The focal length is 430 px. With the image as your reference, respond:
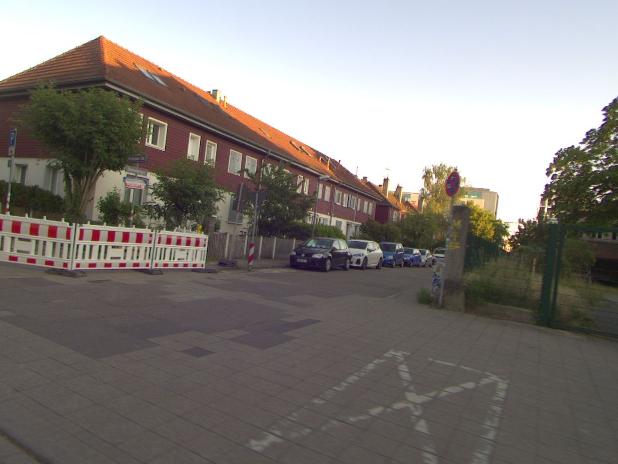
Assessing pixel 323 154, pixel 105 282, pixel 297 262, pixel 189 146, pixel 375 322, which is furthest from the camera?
pixel 323 154

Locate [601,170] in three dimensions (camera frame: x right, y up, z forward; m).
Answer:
(20.25, 4.14, 31.24)

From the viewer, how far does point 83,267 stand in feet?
29.9

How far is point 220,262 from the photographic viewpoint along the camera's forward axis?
15.3 m

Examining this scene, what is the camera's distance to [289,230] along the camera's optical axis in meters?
24.9

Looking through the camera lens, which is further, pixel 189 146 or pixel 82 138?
pixel 189 146

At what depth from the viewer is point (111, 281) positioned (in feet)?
28.9

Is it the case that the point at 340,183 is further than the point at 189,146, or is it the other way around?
the point at 340,183

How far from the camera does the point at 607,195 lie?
33169mm

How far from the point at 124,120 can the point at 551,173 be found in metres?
35.1

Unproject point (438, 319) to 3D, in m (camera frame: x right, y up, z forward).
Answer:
(2.65, -1.73, 8.98)

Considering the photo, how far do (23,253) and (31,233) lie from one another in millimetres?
2852

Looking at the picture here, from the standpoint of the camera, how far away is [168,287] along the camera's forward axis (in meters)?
9.08

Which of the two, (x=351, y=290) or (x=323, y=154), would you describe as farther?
(x=323, y=154)

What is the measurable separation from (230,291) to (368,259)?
14441 millimetres

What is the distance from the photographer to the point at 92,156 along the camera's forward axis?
13509 millimetres

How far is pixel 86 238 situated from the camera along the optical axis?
29.9 ft

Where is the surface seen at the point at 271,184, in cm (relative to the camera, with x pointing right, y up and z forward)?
(-199, 237, 2193)

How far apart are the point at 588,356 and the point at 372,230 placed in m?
32.1

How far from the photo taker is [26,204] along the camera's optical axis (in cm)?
1522

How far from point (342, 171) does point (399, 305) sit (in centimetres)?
3225

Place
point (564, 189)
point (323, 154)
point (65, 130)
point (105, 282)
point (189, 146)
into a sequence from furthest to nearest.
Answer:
point (323, 154) > point (564, 189) > point (189, 146) > point (65, 130) > point (105, 282)

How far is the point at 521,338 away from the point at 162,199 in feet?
40.7
